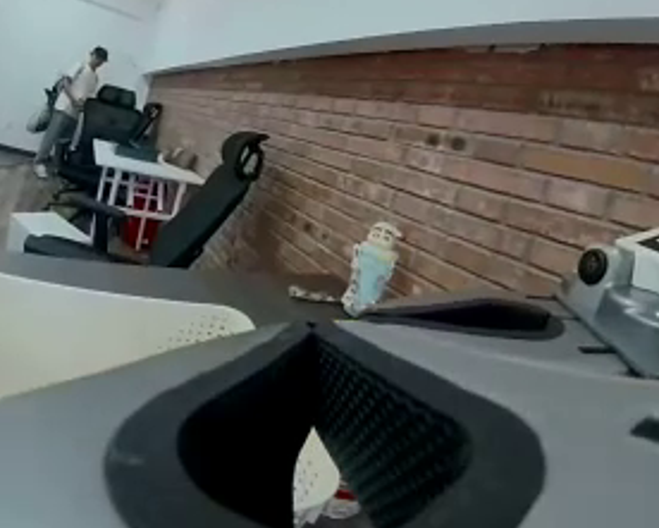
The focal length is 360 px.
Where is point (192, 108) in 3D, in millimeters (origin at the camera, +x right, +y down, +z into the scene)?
(-995, -1075, 2306)

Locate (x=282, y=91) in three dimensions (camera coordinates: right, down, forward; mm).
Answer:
(-194, -712, 1382)

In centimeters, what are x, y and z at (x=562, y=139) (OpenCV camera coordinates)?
(45.9, -21.3, 61.5)

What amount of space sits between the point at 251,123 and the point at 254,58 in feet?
1.00

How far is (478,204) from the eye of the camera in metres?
0.77

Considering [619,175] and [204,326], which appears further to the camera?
[619,175]

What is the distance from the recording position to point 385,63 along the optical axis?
3.116 ft

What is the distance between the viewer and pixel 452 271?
0.82m

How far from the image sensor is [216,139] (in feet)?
6.23

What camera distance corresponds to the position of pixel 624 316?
0.13 m

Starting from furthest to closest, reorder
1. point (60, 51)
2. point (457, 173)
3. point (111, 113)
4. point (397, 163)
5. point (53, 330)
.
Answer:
1. point (60, 51)
2. point (111, 113)
3. point (397, 163)
4. point (457, 173)
5. point (53, 330)

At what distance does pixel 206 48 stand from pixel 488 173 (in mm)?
1852

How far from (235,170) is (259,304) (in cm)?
55.7

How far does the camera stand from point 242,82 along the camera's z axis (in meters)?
1.69

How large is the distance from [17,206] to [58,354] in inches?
119.42

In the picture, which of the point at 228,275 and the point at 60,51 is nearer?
the point at 228,275

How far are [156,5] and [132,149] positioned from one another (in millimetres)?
3299

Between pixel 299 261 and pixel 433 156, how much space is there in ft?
1.94

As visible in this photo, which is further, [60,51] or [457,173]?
[60,51]

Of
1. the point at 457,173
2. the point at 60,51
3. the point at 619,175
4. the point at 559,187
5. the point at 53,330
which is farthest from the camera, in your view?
the point at 60,51

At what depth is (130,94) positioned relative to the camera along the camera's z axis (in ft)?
8.82

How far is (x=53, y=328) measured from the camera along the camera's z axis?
33.9 centimetres

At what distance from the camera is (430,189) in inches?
33.73
